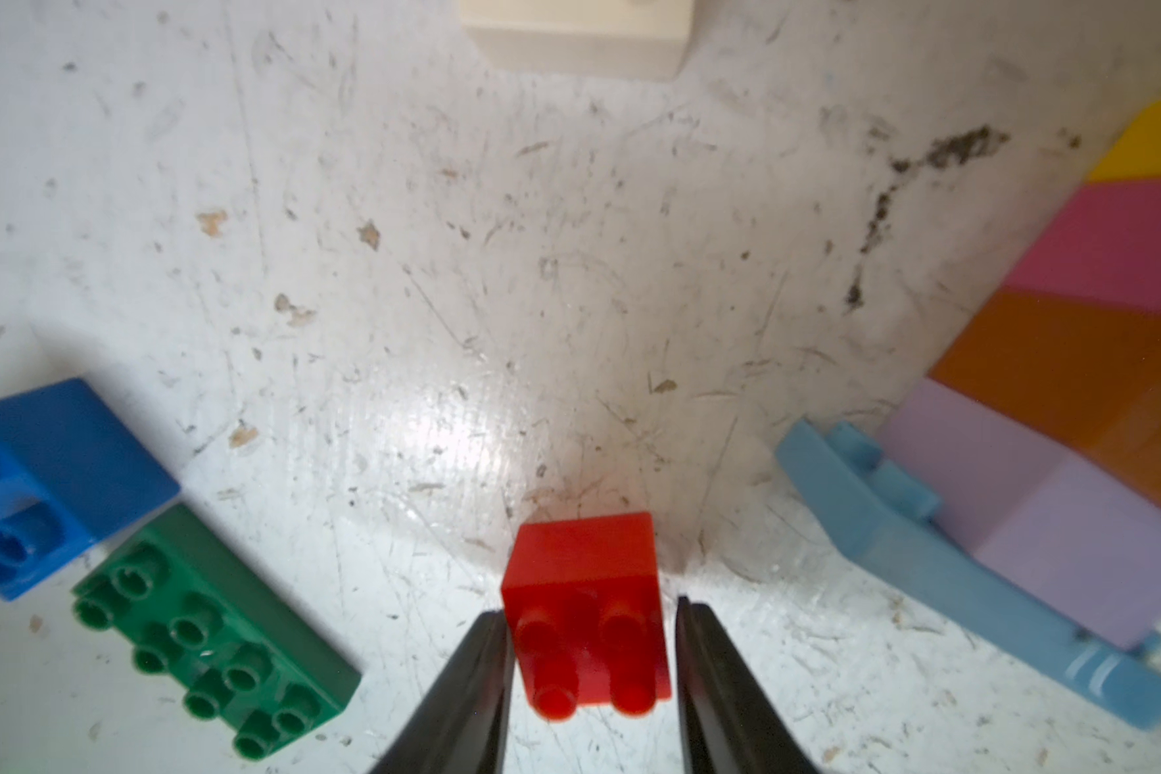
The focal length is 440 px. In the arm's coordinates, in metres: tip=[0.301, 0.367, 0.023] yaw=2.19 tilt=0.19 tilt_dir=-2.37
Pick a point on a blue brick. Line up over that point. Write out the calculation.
Blue brick: at (79, 494)
Spot straight below the gripper: (590, 583)
Error right in the image ≈ -0.103 m
Error up in the image ≈ 0.031 m
Image right, in the arm's axes = (cos(yaw), sin(yaw)) = (cos(2.19), sin(2.19)) = (-0.580, 0.814)
Image up, in the arm's axes = (-sin(yaw), cos(yaw)) = (-0.814, -0.580)
Move = error right * image right + error up * image up = -0.103 * (-0.580, 0.814) + 0.031 * (-0.814, -0.580) = (0.035, -0.102) m
Goal = tip + move = (0.301, 0.367) + (0.035, -0.102) = (0.336, 0.265) m
Length of the move = sqrt(0.035^2 + (-0.102)^2) = 0.108 m
Lined up to begin with (within 0.02 m)? 0.108 >= 0.02, so no
